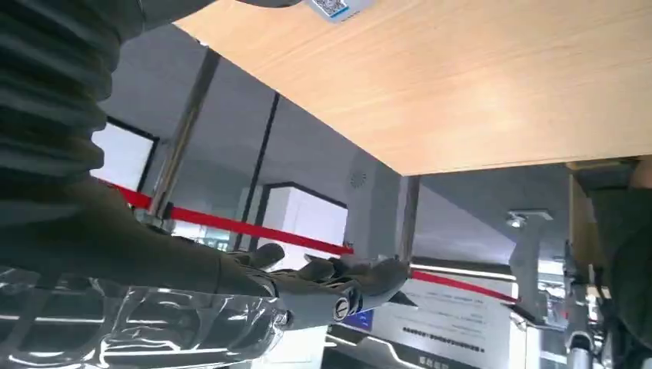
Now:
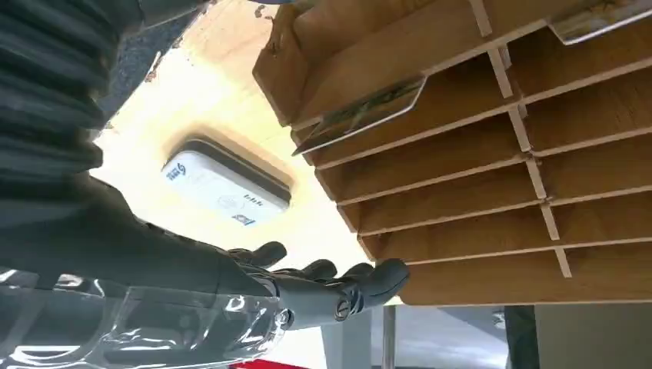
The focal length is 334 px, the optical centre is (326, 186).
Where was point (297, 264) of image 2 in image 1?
[364, 109]
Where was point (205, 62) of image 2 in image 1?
out of view
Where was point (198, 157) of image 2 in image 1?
out of view
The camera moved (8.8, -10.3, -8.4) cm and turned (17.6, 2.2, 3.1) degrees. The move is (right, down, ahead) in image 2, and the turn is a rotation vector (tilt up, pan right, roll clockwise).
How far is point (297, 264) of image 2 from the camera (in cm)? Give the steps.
Match in image 1: (364, 109)
Lens distortion: small
Without the rotation = (364, 109) rotated by (-17.6, -2.2, -3.1) degrees = (349, 211)
Parallax in y = 211 - 264 = -53 px
Pixels from centre = 211 - 186 = 25 px
Depth = (focal length · move down - pixels from centre · move ahead) / parallax = (334 · (-10.3) - 25 · (-8.4)) / (-53) = (-3440.2 - (-210)) / (-53) = -3230.2 / (-53) = 60.9 cm
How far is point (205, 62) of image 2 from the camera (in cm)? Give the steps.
Match in image 1: out of view, so can't triangulate
Depth ≈ 25.4 cm
